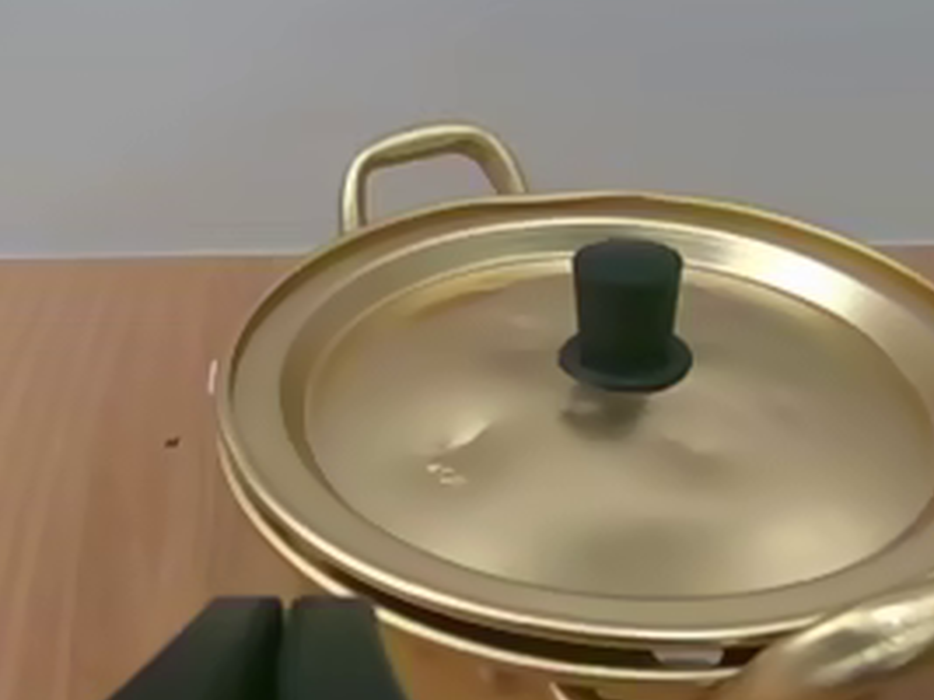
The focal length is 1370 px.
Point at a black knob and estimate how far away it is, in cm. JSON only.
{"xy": [627, 348], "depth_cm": 27.6}
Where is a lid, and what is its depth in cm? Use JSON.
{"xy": [617, 418], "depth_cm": 27.1}
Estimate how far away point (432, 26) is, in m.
0.46
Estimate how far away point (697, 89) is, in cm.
47.6
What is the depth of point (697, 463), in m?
0.26
